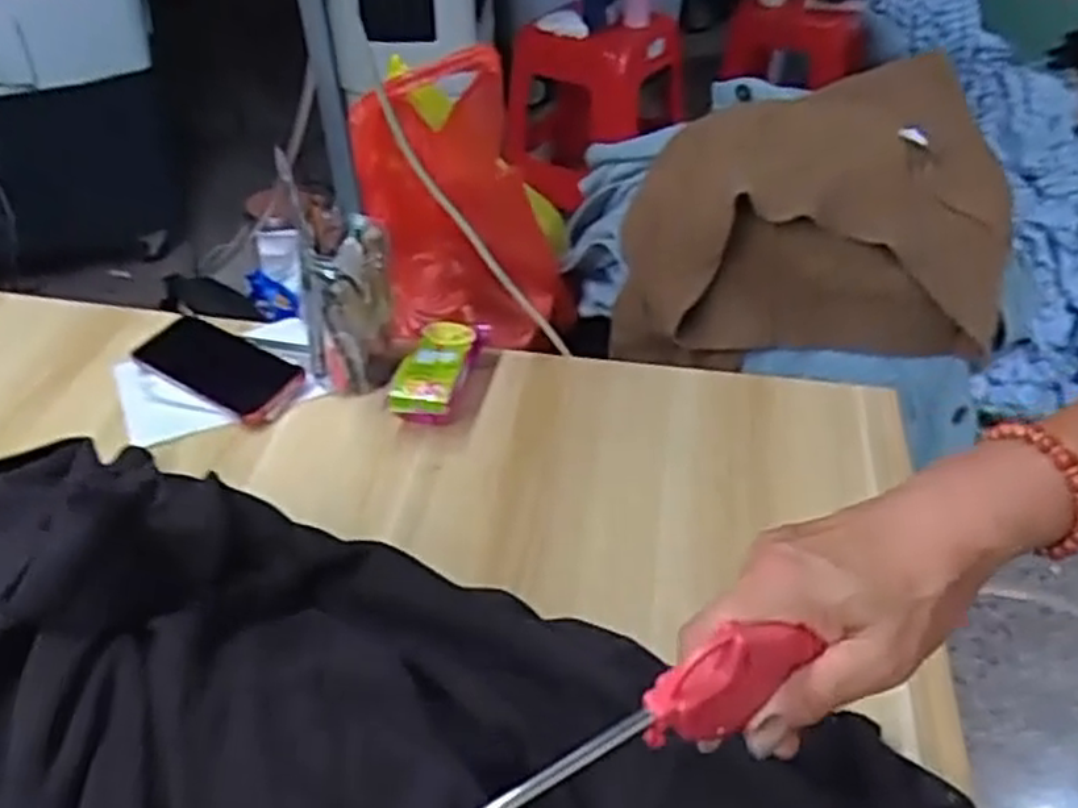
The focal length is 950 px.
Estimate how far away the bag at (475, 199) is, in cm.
103.0
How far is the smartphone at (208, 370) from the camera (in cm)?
89.4
